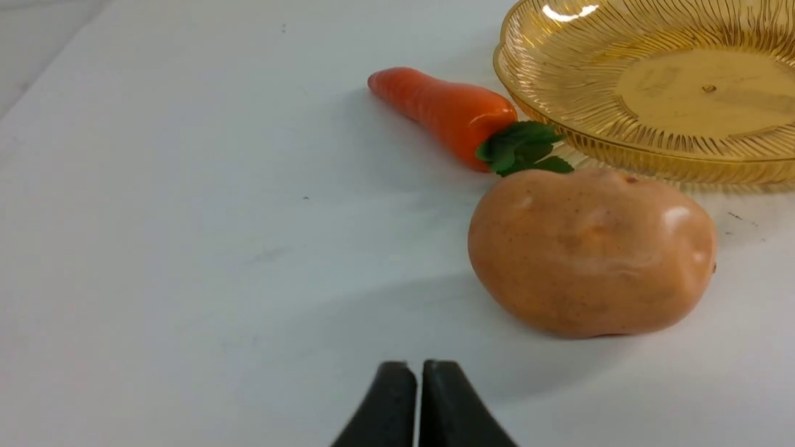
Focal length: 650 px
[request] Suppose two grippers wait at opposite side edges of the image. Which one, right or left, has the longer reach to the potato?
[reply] Left.
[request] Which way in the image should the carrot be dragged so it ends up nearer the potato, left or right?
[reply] Right.
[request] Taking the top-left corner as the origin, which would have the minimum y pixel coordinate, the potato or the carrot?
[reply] The carrot.
